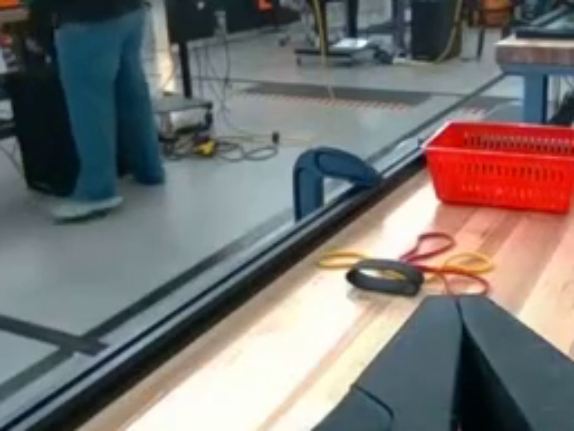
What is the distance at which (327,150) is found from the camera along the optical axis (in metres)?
0.722

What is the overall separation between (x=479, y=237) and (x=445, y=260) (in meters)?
0.056

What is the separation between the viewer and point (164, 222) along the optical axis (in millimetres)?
3180

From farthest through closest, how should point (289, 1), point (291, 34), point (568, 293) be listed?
point (291, 34) → point (289, 1) → point (568, 293)

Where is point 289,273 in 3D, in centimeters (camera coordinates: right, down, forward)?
(0.3, 4.4, 56.6)

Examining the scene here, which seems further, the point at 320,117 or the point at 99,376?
the point at 320,117

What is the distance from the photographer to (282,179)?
3598 mm

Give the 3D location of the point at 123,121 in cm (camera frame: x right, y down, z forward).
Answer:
(-74.9, -44.3, 354.1)

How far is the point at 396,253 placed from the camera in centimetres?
58.5

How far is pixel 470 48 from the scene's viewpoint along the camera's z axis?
545.3 centimetres

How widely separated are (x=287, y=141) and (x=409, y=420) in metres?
4.177

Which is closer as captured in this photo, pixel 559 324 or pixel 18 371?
pixel 559 324

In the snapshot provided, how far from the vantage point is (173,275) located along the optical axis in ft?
8.684

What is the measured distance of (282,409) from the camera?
1.326ft

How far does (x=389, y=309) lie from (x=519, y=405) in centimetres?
43.7

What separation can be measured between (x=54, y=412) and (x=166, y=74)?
190.80 inches

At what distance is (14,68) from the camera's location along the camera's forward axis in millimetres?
3768

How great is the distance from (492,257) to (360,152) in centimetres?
341.5

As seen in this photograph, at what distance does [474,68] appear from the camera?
5.473 metres

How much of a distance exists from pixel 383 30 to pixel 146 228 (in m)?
3.432

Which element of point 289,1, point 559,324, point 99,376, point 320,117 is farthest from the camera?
point 289,1

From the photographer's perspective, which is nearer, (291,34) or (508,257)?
(508,257)

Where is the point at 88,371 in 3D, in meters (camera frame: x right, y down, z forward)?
(-0.110, 0.088, 0.431)
